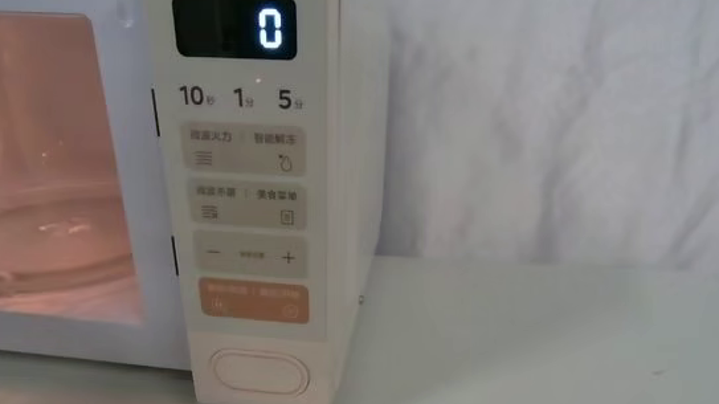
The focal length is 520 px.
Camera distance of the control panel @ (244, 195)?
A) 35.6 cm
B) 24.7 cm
B
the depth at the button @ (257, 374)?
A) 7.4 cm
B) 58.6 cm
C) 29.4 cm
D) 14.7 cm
C
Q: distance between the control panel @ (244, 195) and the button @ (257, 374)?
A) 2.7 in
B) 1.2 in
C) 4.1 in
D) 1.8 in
C
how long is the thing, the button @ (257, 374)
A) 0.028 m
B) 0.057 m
B
